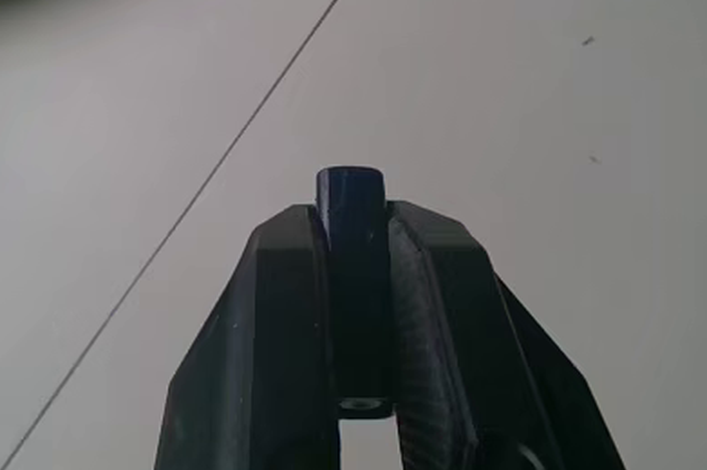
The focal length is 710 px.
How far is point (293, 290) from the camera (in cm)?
7.3
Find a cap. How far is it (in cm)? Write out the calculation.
Location: (351, 197)
Opposite edges: (350, 166), (362, 417)
Size in pixels = sqrt((362 - 350)**2 + (417 - 166)**2) = 251 px
True size ~ 3.2 cm
Depth = focal length * true size / size in pixels = 710 * 3.2 / 251 = 9.1 cm
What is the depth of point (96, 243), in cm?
21.6
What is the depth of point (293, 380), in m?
0.064
